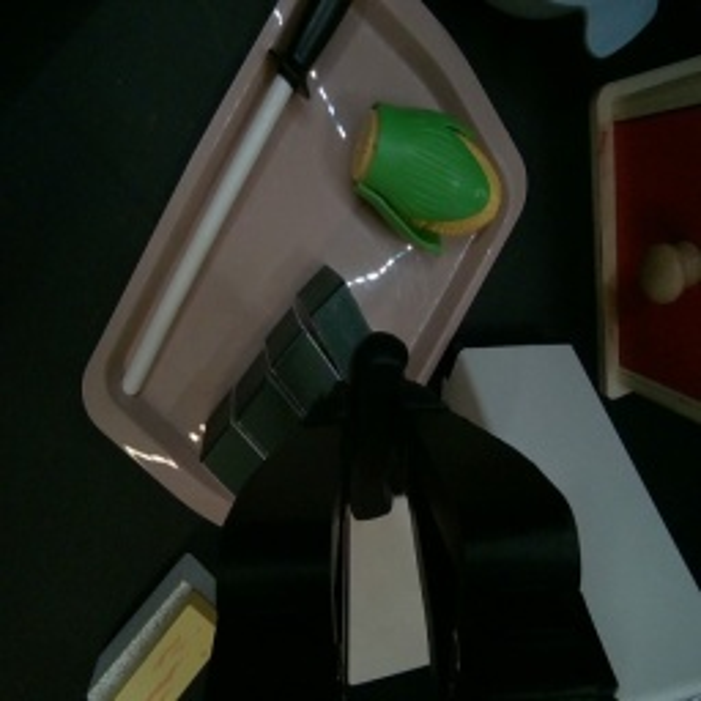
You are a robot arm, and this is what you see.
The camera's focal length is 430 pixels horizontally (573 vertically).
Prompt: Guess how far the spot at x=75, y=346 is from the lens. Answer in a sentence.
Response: From where the picture was taken, the spot at x=75, y=346 is about 9.1 inches away.

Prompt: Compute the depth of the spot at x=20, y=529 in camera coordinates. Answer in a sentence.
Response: The camera sees the spot at x=20, y=529 at a depth of 9.6 inches.

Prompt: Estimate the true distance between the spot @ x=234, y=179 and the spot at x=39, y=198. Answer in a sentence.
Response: The real-world distance between the spot @ x=234, y=179 and the spot at x=39, y=198 is approximately 3.8 inches.

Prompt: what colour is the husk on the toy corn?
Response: Green

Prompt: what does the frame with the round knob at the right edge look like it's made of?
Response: The frame looks like it's made of light wood.

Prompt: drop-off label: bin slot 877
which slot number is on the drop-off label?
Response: The drop-off label says slot 877.

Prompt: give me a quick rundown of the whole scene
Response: A shallow pink tray sits on a dark surface, holding a toy corn, a white rod with a black handle and a dark segmented object. Around it are a white box-like object, a wood-framed red panel with a knob, and a grey and yellow block at the lower left. The black gripper comes in from the bottom and the lighting is dim.

